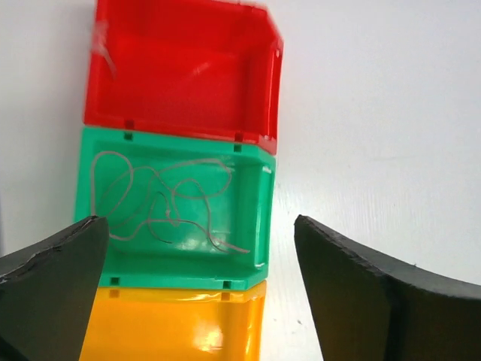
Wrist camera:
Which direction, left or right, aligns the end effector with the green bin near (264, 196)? I'm going with right.
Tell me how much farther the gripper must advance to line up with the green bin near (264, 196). Roughly 12 cm.
